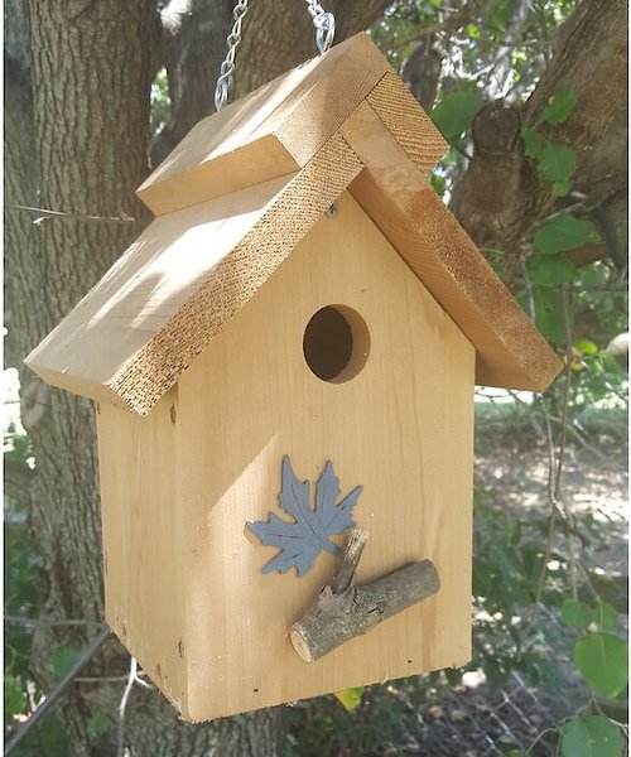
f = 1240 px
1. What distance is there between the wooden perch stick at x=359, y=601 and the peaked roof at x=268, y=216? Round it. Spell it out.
twenty centimetres
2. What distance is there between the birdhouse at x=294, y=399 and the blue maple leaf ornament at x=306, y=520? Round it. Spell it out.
six centimetres
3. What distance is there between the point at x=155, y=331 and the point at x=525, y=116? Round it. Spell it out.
thirty-seven centimetres
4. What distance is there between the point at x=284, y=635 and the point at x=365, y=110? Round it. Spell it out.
twenty-six centimetres
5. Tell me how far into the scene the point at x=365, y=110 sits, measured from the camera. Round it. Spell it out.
fifty-eight centimetres
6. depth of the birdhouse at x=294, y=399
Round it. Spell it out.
sixty-one centimetres
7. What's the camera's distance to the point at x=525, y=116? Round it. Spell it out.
eighty-one centimetres
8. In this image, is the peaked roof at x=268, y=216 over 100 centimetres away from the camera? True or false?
false
